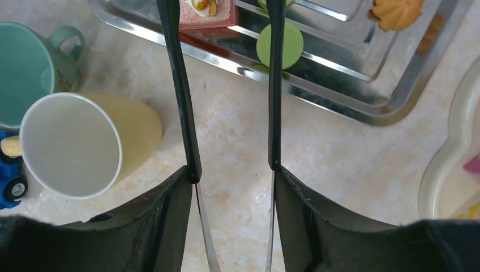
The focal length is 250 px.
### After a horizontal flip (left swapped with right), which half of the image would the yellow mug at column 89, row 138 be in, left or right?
right

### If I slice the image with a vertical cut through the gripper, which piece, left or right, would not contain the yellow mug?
right

